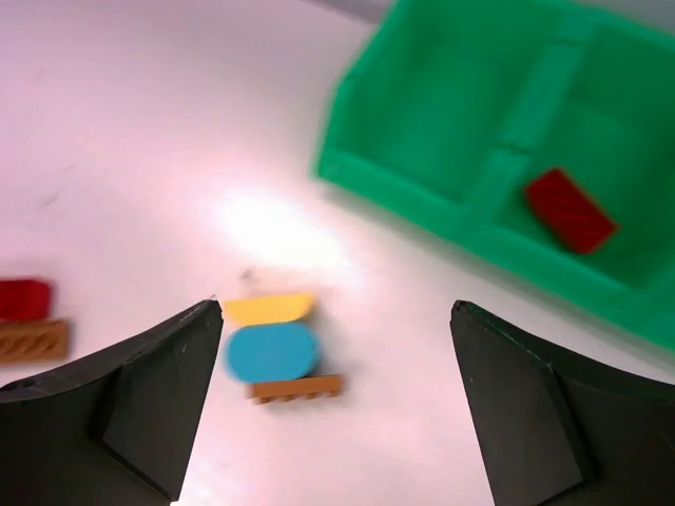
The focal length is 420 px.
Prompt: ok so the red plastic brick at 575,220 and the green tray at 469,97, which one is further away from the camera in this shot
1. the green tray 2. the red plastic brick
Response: 1.

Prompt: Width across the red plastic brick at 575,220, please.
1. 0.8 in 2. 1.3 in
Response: 2.

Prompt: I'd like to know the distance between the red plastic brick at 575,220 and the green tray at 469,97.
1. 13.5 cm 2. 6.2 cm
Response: 1.

